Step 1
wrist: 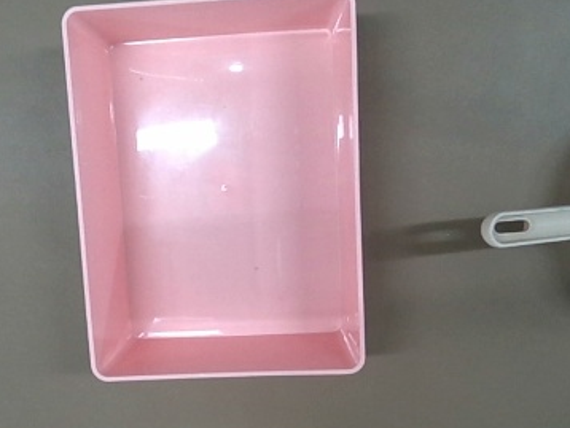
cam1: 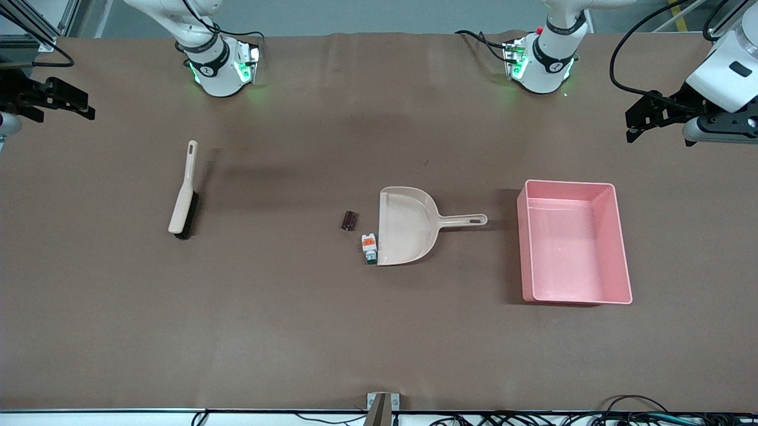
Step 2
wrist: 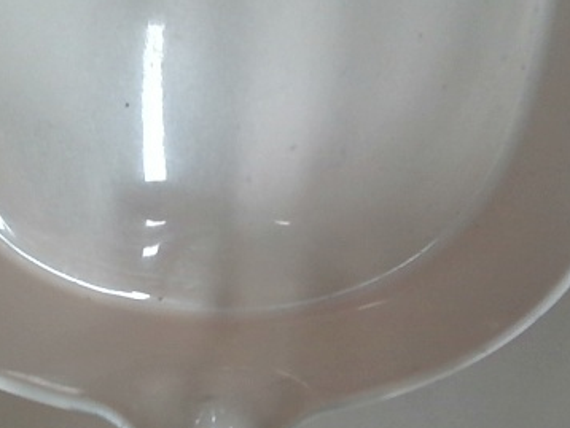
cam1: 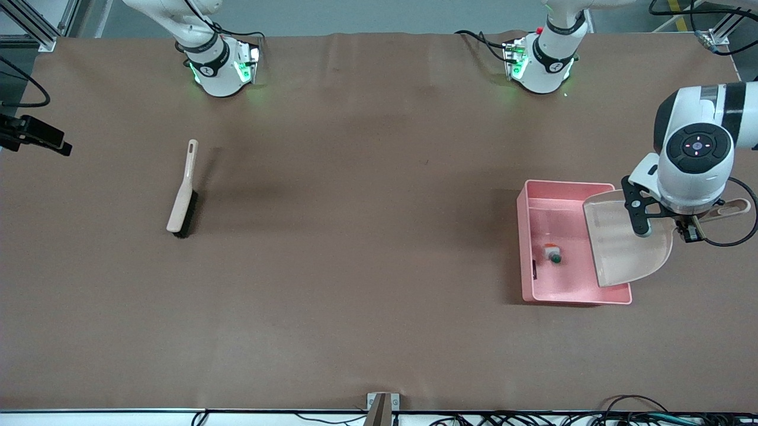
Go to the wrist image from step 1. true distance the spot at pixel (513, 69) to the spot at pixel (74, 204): 45.2 cm
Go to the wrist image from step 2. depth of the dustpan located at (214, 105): 19.9 cm
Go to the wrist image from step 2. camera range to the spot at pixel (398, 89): 20.2 cm
